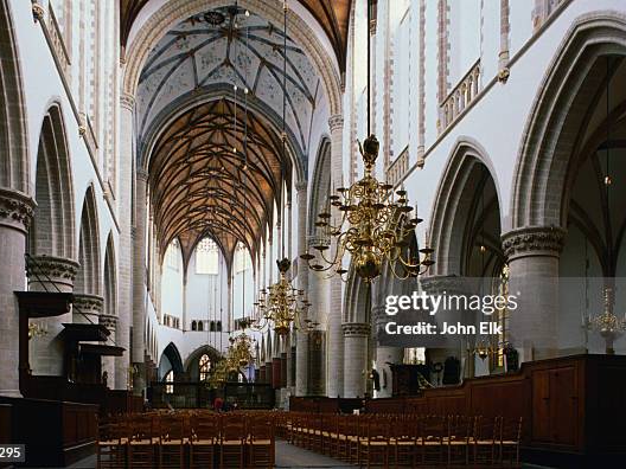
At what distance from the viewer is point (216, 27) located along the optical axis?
35.4 metres

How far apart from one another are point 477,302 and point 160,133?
21334 millimetres

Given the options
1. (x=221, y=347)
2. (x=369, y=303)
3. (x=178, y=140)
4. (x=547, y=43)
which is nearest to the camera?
(x=547, y=43)

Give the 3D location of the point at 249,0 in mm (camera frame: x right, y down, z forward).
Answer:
(-2289, -8448, 31342)

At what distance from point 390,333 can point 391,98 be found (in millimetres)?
6839

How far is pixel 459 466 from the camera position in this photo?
11728 millimetres

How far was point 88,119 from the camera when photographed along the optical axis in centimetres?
1985

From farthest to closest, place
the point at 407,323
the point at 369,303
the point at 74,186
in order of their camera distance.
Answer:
1. the point at 369,303
2. the point at 407,323
3. the point at 74,186

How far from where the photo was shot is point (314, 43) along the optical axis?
31.5 m

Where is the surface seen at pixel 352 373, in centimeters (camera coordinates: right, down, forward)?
(134, 472, 2943)

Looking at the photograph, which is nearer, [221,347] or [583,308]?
[583,308]

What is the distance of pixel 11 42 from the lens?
11382 mm

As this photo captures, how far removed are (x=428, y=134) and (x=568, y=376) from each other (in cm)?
1043

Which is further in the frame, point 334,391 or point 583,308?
point 334,391

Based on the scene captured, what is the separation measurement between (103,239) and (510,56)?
12551mm

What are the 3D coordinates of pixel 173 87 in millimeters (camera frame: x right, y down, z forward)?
(-6241, -6612, 38888)

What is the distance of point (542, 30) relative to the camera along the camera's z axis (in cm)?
1417

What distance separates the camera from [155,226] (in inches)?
2113

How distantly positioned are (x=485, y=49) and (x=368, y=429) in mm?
8896

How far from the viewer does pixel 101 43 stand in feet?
72.5

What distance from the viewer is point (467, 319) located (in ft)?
72.8

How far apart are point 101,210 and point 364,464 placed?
12816 millimetres

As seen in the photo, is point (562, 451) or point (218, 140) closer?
point (562, 451)
